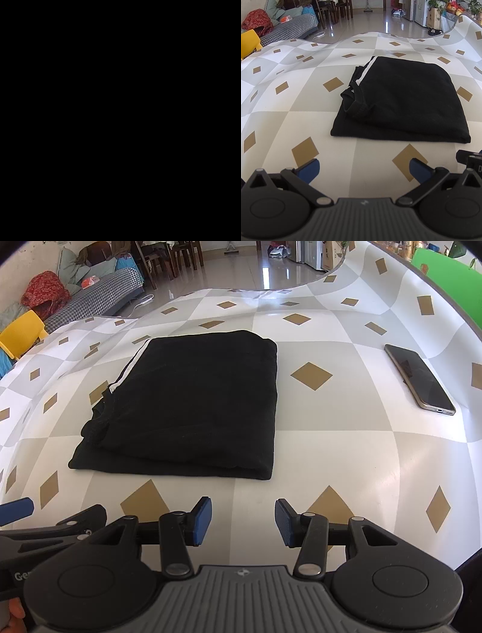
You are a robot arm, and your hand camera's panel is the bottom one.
From where this photo was taken, how far away is the phone at x=419, y=379?
248 millimetres
how far apart the phone at x=419, y=379 and the point at x=252, y=522
313 millimetres
Now find how far the point at x=243, y=429 is from the point at x=104, y=320.
953 millimetres
Find the depth of the point at x=128, y=457.
222 millimetres
quick q: the point at x=104, y=320 under 500 millimetres from the cam?
no
Which of the point at x=252, y=522 and the point at x=243, y=429 is the camera farther from?
the point at x=243, y=429
